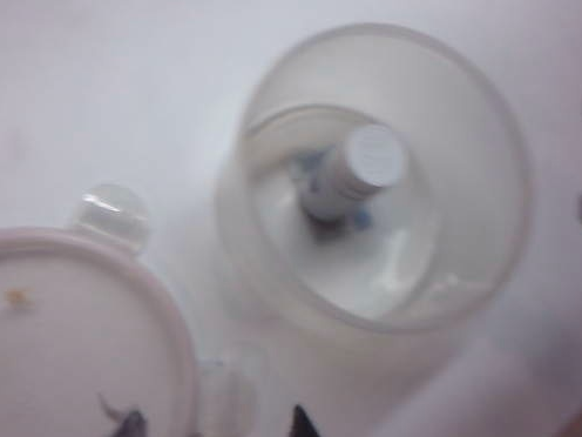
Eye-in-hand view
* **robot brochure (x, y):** Robot brochure not visible.
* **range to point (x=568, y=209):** 382 mm.
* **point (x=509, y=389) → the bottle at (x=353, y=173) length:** 179 mm.
